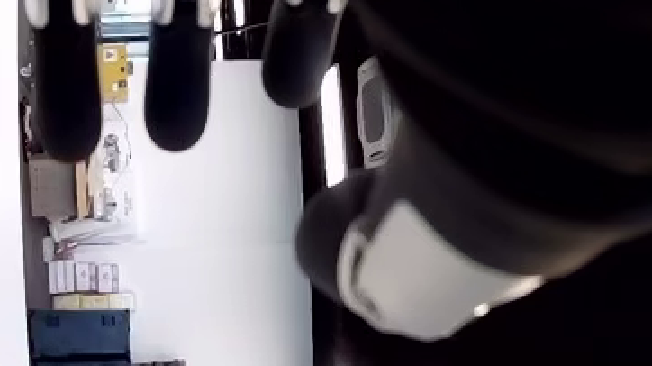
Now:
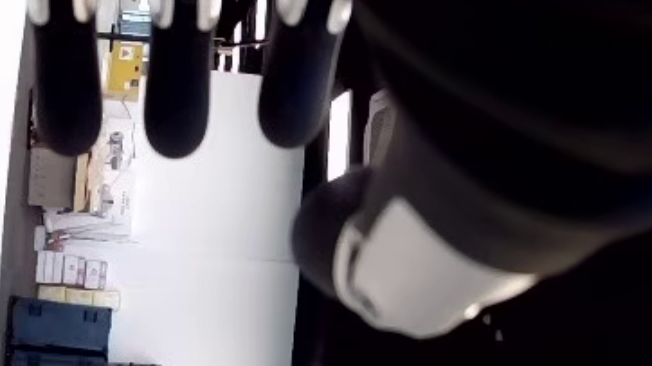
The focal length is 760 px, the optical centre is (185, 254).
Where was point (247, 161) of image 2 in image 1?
[249, 147]
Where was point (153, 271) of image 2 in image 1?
[165, 267]
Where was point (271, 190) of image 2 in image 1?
[275, 171]
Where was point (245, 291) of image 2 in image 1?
[259, 276]
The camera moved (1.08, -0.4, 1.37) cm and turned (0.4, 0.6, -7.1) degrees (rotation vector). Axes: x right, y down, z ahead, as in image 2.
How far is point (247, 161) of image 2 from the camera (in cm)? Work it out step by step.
Same point in image 1: (249, 147)
Lens distortion: small
Corrected for the turn = (249, 147) rotated by (-0.4, -0.6, 7.1) degrees = (253, 161)
Shift in x = 253 - 247 = 6 px, too small to triangulate
Estimated depth ≈ 455.4 cm
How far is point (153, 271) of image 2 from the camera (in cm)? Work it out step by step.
Same point in image 1: (165, 267)
Lens distortion: small
Corrected for the turn = (165, 267) rotated by (-0.4, -0.6, 7.1) degrees = (155, 269)
Shift in x = 155 - 153 = 2 px, too small to triangulate
Estimated depth ≈ 449.9 cm
